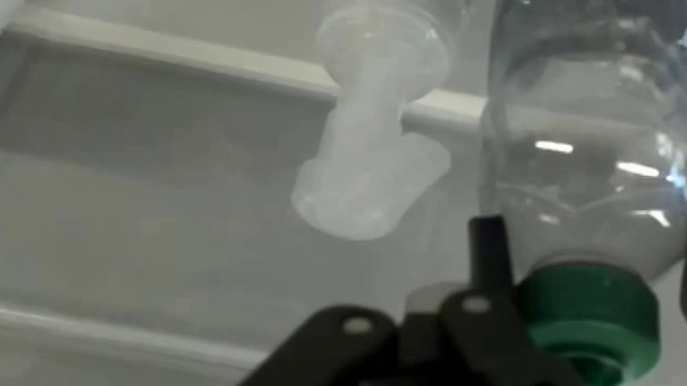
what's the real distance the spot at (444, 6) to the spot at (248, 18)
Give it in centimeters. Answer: 10.2 centimeters
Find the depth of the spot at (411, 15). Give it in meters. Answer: 0.204 meters
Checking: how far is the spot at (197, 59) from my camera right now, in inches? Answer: 11.3 inches
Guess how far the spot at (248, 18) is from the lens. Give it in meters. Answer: 0.290 meters
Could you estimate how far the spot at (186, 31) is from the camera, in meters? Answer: 0.285 meters
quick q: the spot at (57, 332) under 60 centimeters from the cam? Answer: yep
